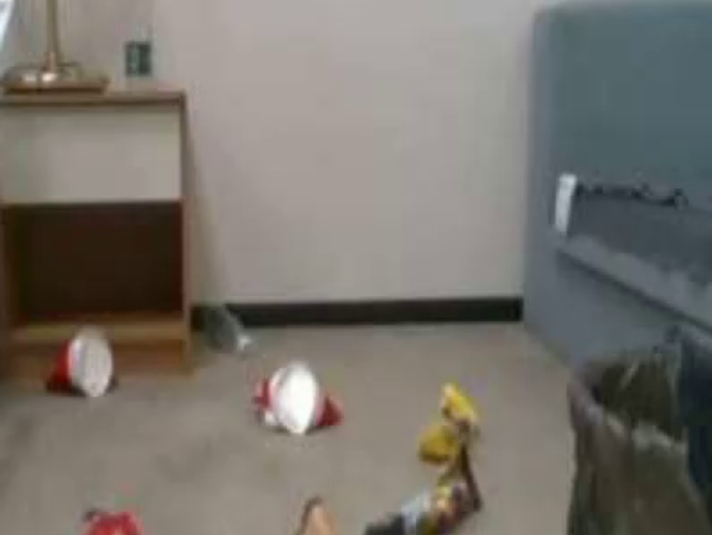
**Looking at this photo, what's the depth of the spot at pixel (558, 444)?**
147.8 centimetres

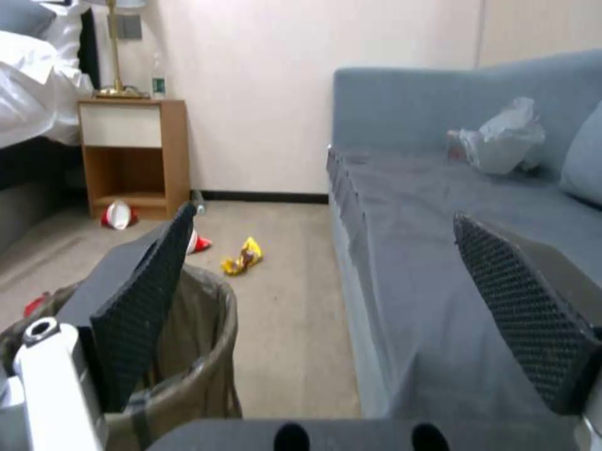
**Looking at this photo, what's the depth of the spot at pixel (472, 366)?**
27.2 centimetres

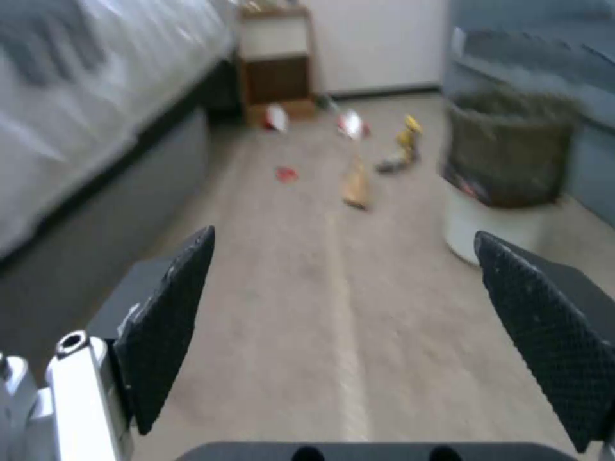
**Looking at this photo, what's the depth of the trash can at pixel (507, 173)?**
57.3 centimetres

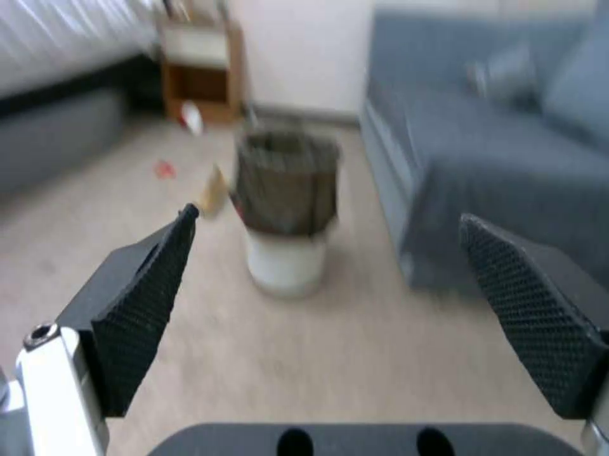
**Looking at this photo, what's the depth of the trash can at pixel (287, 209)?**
63.8 centimetres

